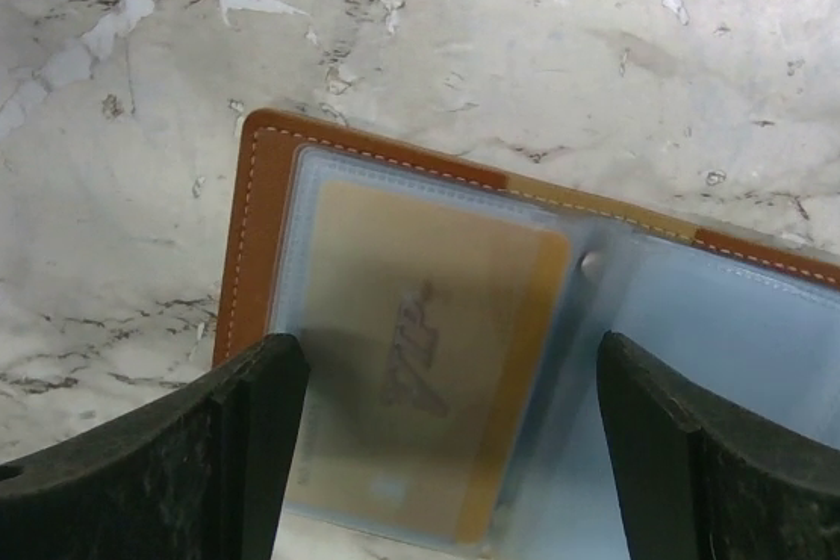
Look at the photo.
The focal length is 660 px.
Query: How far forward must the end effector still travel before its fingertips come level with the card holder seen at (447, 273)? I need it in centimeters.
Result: Around 1.6 centimeters to go.
